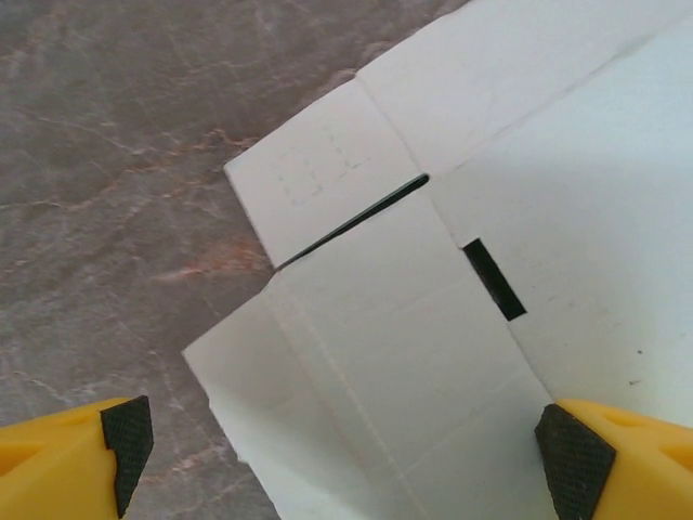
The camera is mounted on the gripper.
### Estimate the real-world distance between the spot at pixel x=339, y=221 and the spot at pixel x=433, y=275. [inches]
1.1

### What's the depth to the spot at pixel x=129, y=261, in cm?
12.5

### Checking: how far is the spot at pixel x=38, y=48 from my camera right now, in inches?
5.1

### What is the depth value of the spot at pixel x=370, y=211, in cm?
11.4

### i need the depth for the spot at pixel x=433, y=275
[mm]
108

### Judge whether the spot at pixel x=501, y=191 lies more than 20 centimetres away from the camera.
no

